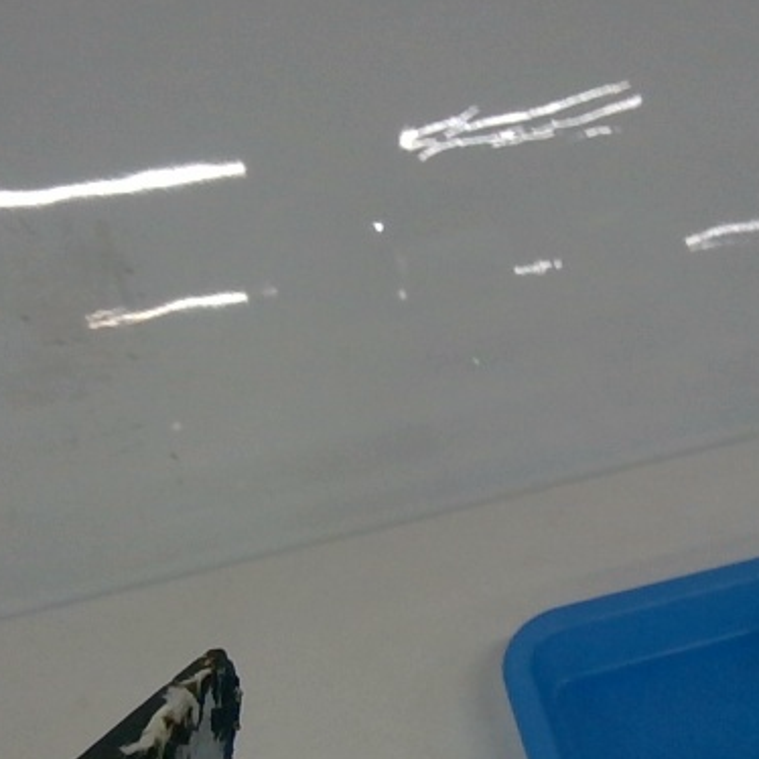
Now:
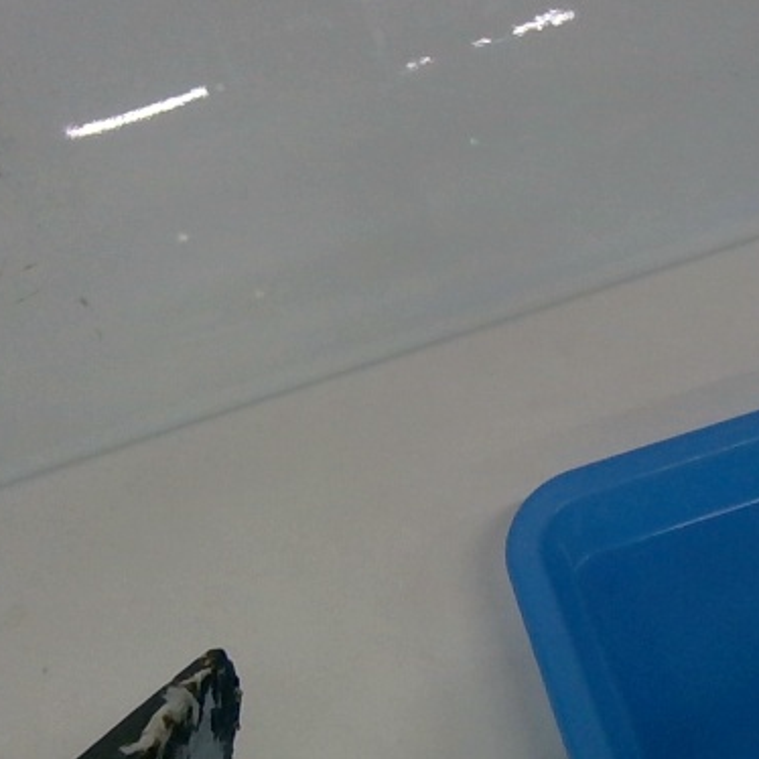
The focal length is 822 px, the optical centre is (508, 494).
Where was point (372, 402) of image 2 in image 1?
[393, 553]
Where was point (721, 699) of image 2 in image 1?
out of view
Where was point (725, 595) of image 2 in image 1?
[676, 715]
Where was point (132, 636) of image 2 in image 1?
hidden
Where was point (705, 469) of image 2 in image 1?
[661, 614]
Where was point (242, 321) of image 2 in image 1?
[293, 481]
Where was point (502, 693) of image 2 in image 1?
out of view
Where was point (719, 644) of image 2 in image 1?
[670, 752]
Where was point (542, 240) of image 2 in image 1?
[538, 437]
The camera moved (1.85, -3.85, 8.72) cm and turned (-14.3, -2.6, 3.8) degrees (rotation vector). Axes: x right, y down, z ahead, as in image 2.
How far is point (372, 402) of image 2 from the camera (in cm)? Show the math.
In image 1: (393, 553)
Lens distortion: small
With the camera's turn undone = (393, 553) rotated by (14.3, 2.6, -3.8) degrees = (427, 353)
Parallax in x = 427 - 372 = 55 px
Pixels from centre = 427 - 508 = -81 px
Depth = (focal length · move right - pixels from centre · move ahead) / parallax = (822 · 1.85 - (-81) · 8.72) / 55 = (1520.7 - (-706.32)) / 55 = 2227.02 / 55 = 40.5 cm
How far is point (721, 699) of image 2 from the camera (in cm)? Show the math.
In image 1: out of view, so can't triangulate
Depth ≈ 29.4 cm
